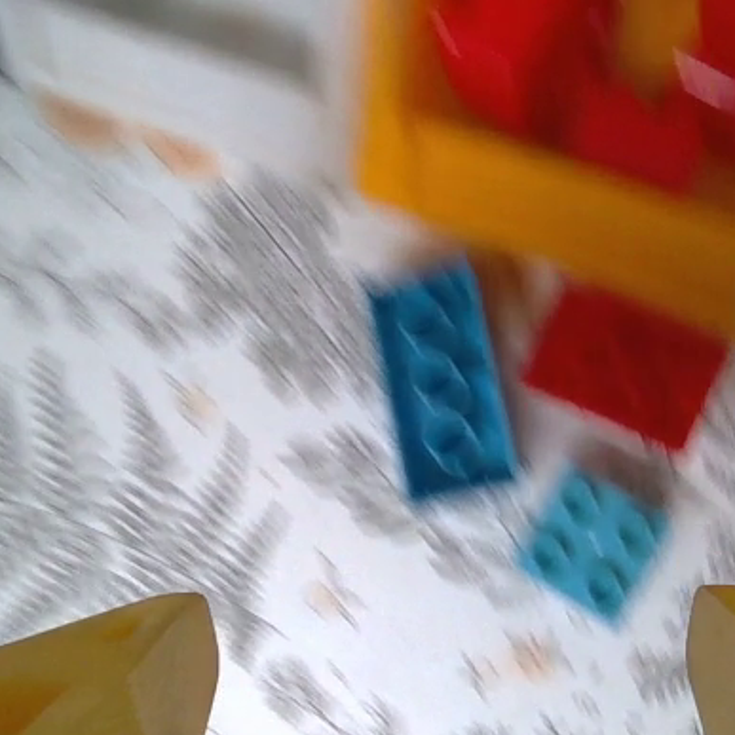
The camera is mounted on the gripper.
1. In OpenGL-style texture coordinates with v = 0 at the bottom of the image, which has the greater v, the long blue brick at pixel x=441, y=384 or the small blue brick at pixel x=593, y=542?
the long blue brick
2. When the red brick at pixel x=627, y=367 and the long blue brick at pixel x=441, y=384 are slid together sideways, which edge of the long blue brick at pixel x=441, y=384 makes contact, left or right?
right
3. A vertical partition drawn in the image halfway between the long blue brick at pixel x=441, y=384 and the small blue brick at pixel x=593, y=542 splits the picture in two. Which part holds the long blue brick at pixel x=441, y=384: right or left?
left
4. Suppose a fan blew on the small blue brick at pixel x=593, y=542 from the side that faces away from the centre of the picture. Which way would it get pushed, left or right?
left
5. If you stood in front of the camera, facing it, which way, right or left, would you turn your head to look straight at the red brick at pixel x=627, y=367?
left
